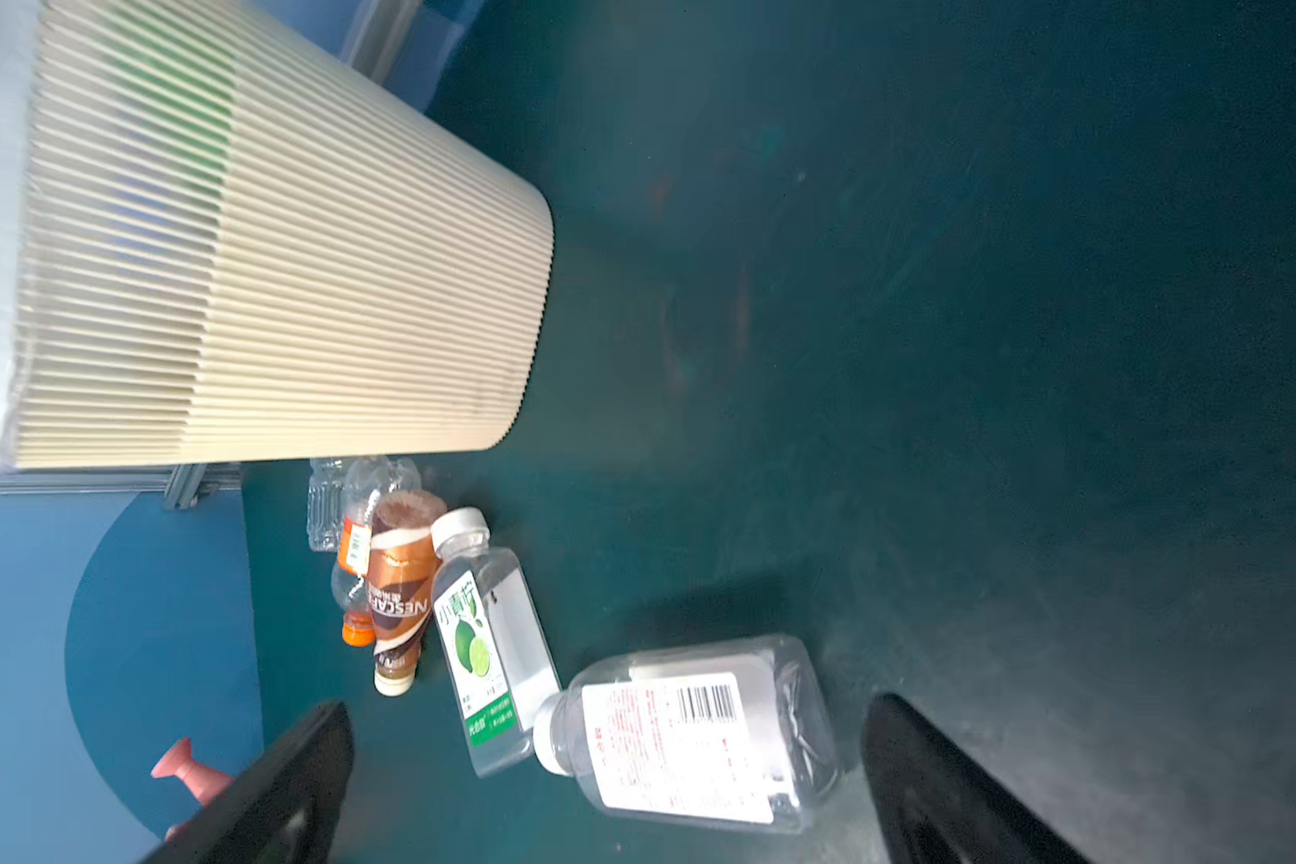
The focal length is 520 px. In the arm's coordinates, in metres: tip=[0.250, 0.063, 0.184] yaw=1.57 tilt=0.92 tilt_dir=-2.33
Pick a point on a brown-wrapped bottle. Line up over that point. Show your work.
Brown-wrapped bottle: at (404, 564)
Spot straight below the gripper: (871, 592)
Gap right in the image ≈ -0.305 m
Gap up in the image ≈ -0.009 m (measured in the arm's xy plane; from this camera angle, the point appears above the landing spot)
Image right, in the arm's axes = (cos(yaw), sin(yaw)) = (cos(1.57), sin(1.57)) = (0.001, 1.000)
Image up, in the arm's axes = (-sin(yaw), cos(yaw)) = (-1.000, 0.001)
Move = gap right × image right + gap up × image up = -0.305 × (0.001, 1.000) + (-0.009) × (-1.000, 0.001) = (0.009, -0.305) m
Target = tip + move = (0.250, 0.063) + (0.009, -0.305) = (0.259, -0.242) m
Length of the move = √(0.009² + (-0.305)²) = 0.305 m
Lined up already (within 0.02 m)? 0.305 ≥ 0.02, so no
